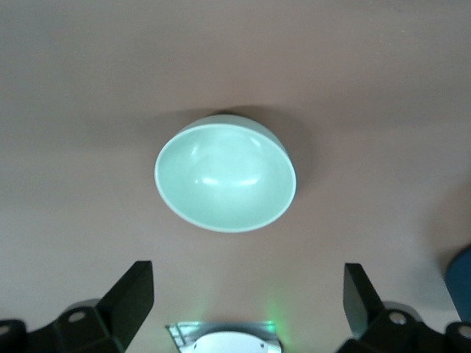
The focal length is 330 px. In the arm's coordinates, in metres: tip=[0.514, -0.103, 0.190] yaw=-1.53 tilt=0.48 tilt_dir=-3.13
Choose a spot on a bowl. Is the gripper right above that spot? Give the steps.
Bowl: pixel (224, 174)
Where the gripper would land: (262, 100)
Offset right in the image: about -0.043 m
Offset up in the image: about -0.085 m
Image right, in the arm's axes = (cos(yaw), sin(yaw)) = (cos(-1.53), sin(-1.53)) = (0.041, -0.999)
Image up, in the arm's axes = (-sin(yaw), cos(yaw)) = (0.999, 0.041)
Move = offset right * image right + offset up * image up = -0.043 * (0.041, -0.999) + (-0.085) * (0.999, 0.041) = (-0.087, 0.039) m
Goal = tip + move = (0.514, -0.103) + (-0.087, 0.039) = (0.427, -0.064) m
Length of the move = sqrt((-0.087)^2 + 0.039^2) = 0.095 m
Lined up (within 0.02 m)? 0.095 >= 0.02, so no
